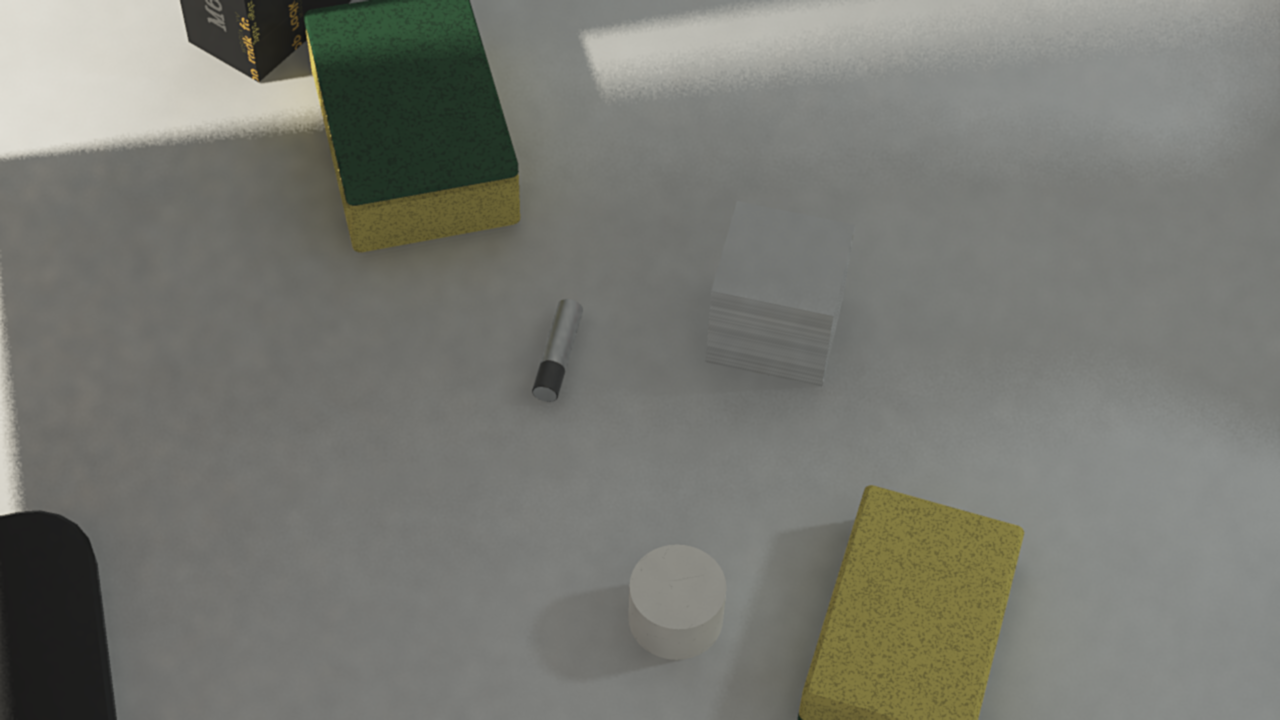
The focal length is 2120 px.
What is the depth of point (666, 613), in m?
0.747
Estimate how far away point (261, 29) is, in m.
0.902
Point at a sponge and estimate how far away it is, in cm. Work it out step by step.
Location: (412, 121)
Edge pixels: (327, 136), (498, 97)
Size in pixels = sqrt((498 - 327)**2 + (136 - 97)**2) = 175 px
Actual size ~ 7.2 cm
Distance from the camera = focal length * actual size / size in pixels = 2120 * 7.2 / 175 = 87.2 cm
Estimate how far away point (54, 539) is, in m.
0.773
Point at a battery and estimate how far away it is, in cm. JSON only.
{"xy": [557, 350], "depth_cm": 82.8}
